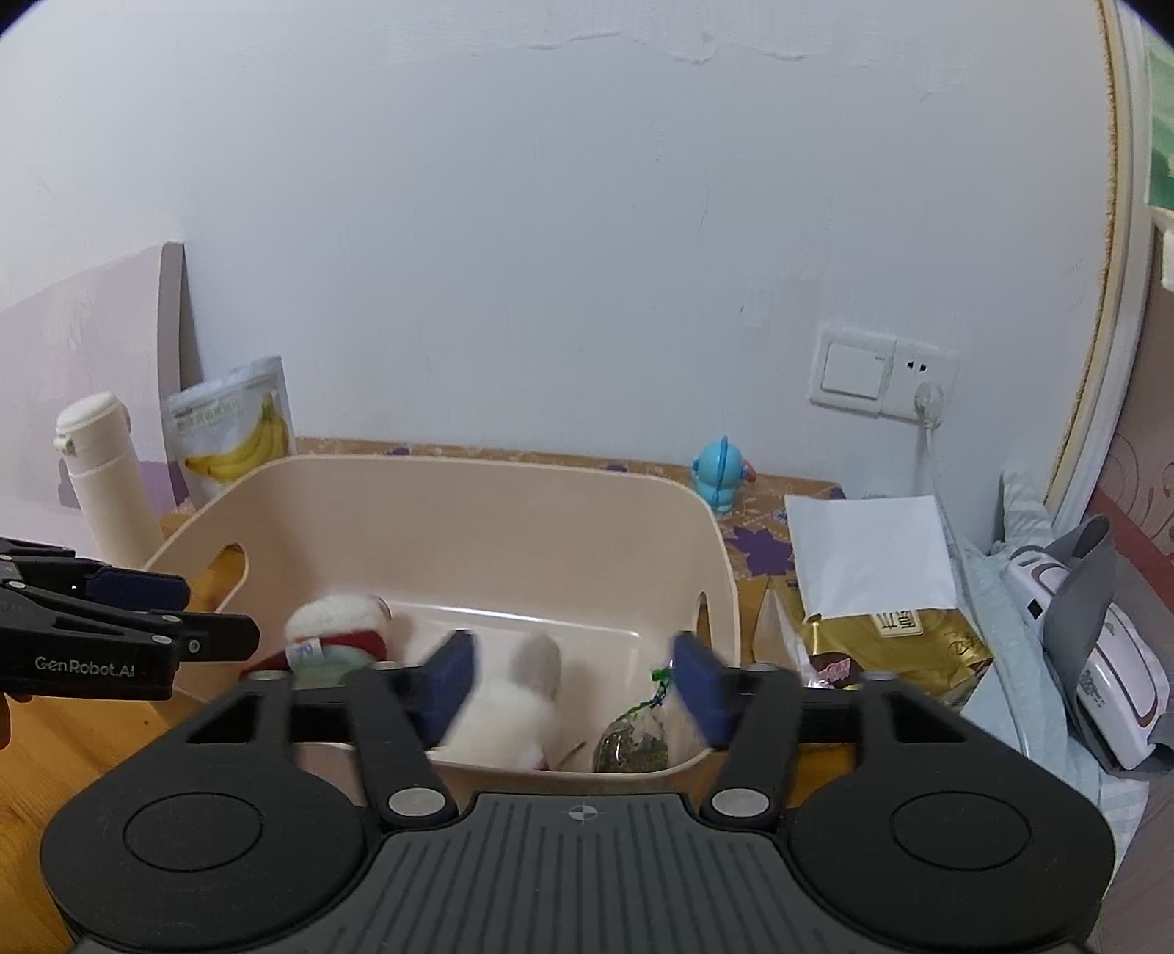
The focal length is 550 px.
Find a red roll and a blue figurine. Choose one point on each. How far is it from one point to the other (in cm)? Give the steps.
Red roll: pixel (338, 632), depth ≈ 30.4 cm
Blue figurine: pixel (723, 478), depth ≈ 49.0 cm
Difference across the image ≈ 29.6 cm
Depth difference = 49.0 - 30.4 = 18.6 cm
Straight-line distance = sqrt(difference across the image^2 + depth difference^2) = sqrt(29.6^2 + 18.6^2) = 35.0 cm
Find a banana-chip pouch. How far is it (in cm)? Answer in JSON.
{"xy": [235, 434], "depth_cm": 41.4}
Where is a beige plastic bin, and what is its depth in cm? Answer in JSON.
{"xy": [470, 500], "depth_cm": 33.9}
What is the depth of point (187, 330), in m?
0.58
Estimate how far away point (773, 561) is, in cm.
44.7
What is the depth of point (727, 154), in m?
0.43
